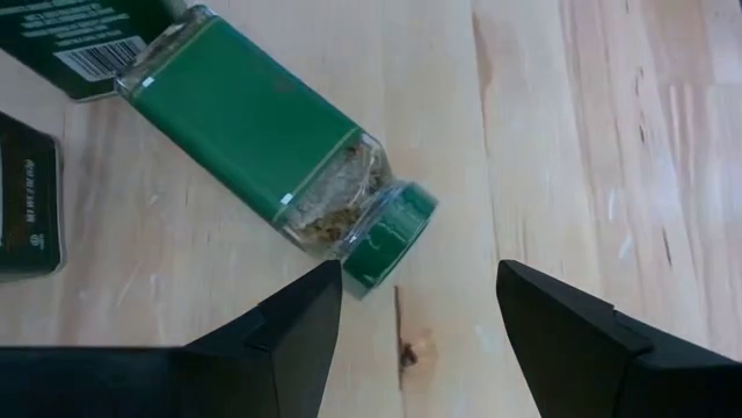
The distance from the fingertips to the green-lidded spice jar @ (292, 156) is 5.1 cm.
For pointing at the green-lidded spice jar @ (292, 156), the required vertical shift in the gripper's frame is up.
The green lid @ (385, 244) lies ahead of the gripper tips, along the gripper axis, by 1.2 cm.
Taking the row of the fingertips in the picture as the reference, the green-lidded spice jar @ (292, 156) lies above it.
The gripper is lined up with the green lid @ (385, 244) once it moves 0.7 cm to the left and 0.5 cm up.
